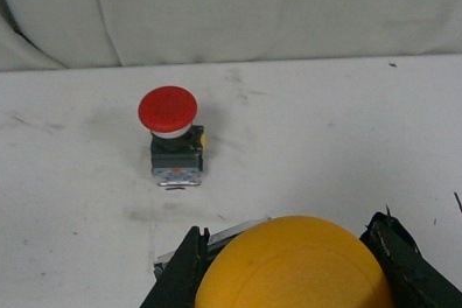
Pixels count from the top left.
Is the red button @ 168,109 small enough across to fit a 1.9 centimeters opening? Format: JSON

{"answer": false}

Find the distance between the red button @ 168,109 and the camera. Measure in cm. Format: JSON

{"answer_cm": 30.1}

